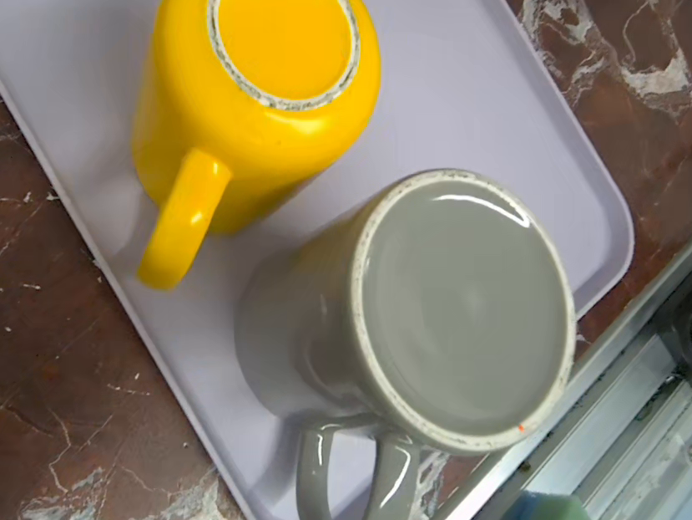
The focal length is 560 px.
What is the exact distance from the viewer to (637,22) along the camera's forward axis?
41.3 centimetres

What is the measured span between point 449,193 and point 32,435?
0.181m

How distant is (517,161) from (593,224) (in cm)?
5.9

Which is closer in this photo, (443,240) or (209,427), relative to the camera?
(443,240)

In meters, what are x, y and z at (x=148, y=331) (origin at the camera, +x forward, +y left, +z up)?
(0.235, 0.087, -0.029)

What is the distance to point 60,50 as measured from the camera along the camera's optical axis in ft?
0.776

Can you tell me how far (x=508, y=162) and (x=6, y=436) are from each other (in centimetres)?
28.5

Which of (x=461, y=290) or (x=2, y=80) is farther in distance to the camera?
(x=2, y=80)

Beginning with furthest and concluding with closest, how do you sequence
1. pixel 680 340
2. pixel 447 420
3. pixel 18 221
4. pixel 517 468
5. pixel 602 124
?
pixel 602 124, pixel 680 340, pixel 517 468, pixel 18 221, pixel 447 420

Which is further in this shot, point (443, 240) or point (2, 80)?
point (2, 80)

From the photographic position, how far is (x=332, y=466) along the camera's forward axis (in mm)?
263

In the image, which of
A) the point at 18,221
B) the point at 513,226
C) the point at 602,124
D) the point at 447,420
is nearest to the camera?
the point at 447,420

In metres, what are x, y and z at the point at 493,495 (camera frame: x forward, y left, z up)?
(0.301, -0.070, -0.109)

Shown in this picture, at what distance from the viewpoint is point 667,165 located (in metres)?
0.400

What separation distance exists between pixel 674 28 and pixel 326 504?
39.1cm

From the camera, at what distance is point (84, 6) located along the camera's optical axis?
24.4 centimetres

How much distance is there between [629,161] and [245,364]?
0.279 m

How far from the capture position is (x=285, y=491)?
0.825 ft

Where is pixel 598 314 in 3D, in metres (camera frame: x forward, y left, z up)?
(0.352, -0.140, -0.028)

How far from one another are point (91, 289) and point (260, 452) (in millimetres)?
100

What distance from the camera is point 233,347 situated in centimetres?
25.2

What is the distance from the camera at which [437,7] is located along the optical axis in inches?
13.20

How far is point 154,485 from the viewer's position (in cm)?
22.9
